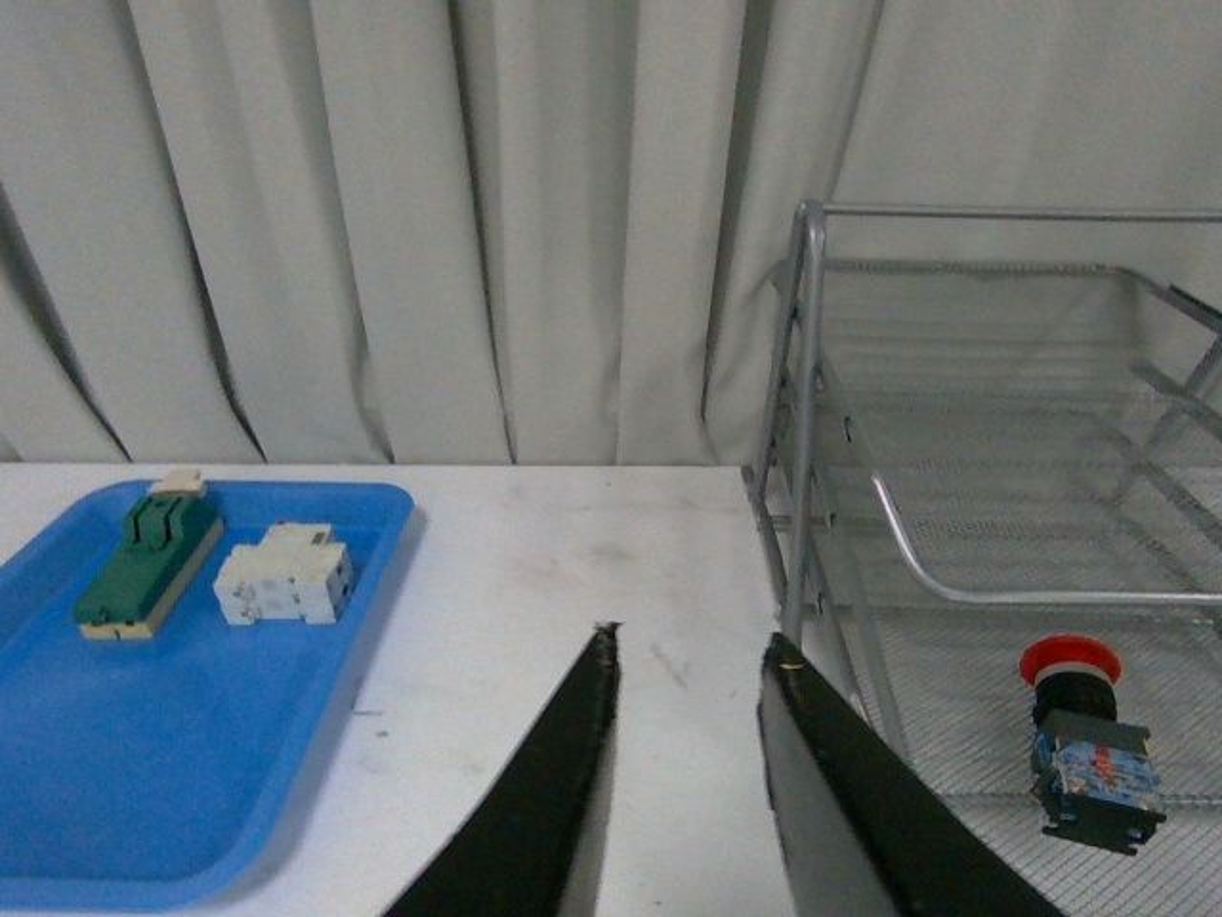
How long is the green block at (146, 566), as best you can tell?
Around 12.6 centimetres
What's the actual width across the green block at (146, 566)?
Around 5.6 centimetres
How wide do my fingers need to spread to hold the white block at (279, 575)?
Around 8.4 centimetres
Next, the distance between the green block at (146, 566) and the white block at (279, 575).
Around 10.2 centimetres
